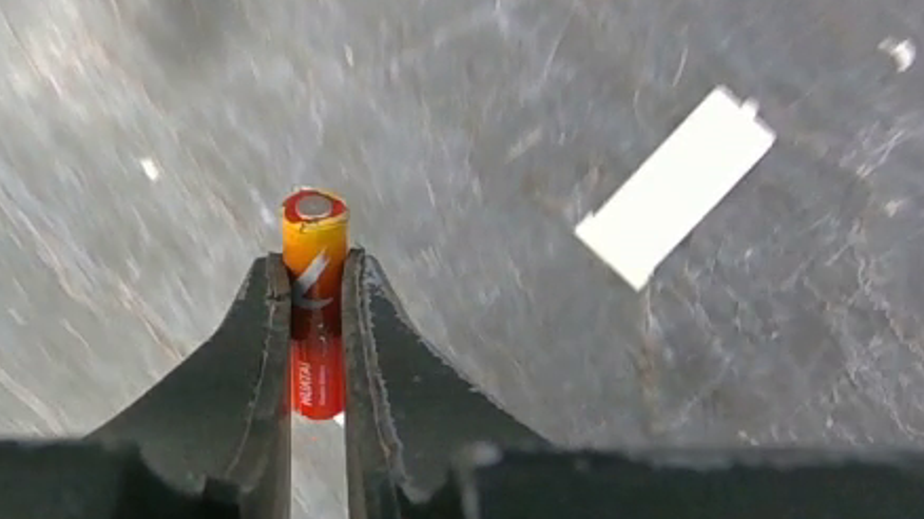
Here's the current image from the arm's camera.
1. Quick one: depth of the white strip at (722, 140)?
Roughly 27.4 cm from the viewpoint.
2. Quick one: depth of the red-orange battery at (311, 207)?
Roughly 14.0 cm from the viewpoint.
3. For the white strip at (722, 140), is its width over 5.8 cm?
no
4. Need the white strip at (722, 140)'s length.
6.3 cm.
